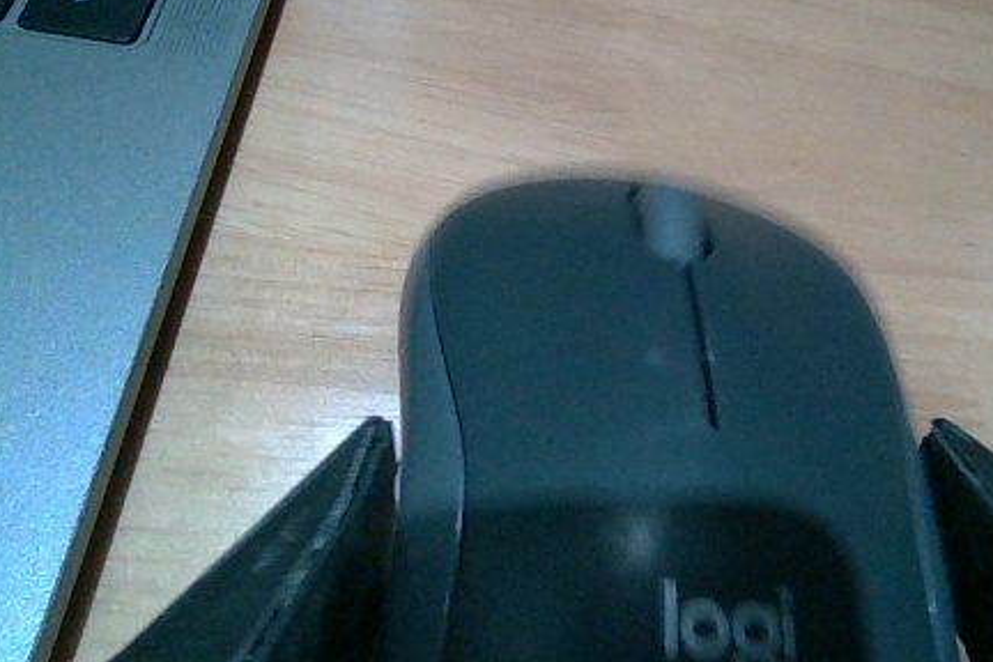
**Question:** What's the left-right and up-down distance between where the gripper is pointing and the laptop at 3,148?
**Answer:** 0.082 m left and 0.022 m up.

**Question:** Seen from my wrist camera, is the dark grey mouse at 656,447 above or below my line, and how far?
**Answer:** 0.011 m up.

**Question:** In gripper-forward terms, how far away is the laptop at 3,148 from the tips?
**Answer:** 0.032 m.

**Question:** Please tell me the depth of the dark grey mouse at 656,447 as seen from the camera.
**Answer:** 0.085 m.

